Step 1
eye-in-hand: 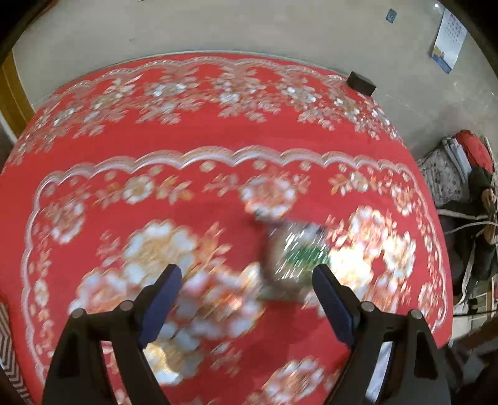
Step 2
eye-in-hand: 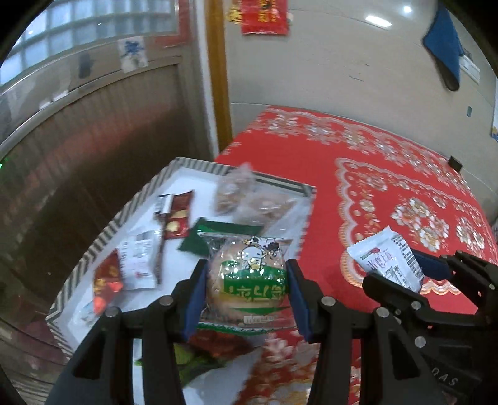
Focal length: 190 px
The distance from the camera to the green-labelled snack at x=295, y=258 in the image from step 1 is 125 mm.
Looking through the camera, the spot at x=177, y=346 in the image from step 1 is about 108 mm away.
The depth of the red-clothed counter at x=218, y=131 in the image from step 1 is 192 mm.
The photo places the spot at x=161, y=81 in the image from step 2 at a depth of 369 mm.
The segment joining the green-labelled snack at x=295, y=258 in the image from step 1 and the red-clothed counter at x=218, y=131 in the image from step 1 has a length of 153 mm.
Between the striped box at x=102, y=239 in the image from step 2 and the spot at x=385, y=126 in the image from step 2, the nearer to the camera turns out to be the striped box at x=102, y=239 in the image from step 2.
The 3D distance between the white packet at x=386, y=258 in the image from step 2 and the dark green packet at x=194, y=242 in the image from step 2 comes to 192 mm.
